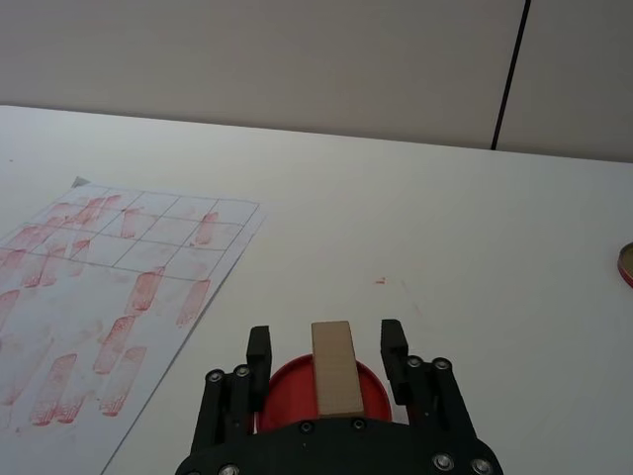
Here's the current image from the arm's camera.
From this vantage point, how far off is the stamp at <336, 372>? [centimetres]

14.8 centimetres

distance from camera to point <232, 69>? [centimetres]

42.4 centimetres

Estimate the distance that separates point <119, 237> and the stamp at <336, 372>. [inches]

9.3 inches

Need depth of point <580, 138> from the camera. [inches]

13.9 inches

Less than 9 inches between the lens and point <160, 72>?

No

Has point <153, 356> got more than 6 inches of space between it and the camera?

Yes

